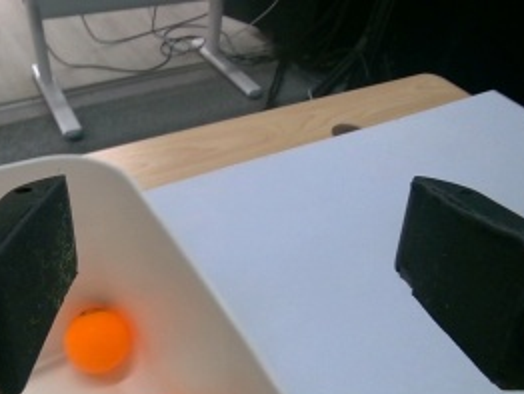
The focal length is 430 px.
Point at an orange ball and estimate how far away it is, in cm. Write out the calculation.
Pixel: (97, 341)
Opposite edges: (65, 341), (131, 341)
Span in the image = 131 - 65 = 66 px
Actual span: about 4.1 cm
Distance from the camera = focal length * actual span / span in the image = 430 * 4.1 / 66 = 26.7 cm
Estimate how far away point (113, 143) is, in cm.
155.9
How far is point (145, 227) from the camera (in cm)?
19.4
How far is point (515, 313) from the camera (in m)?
0.074
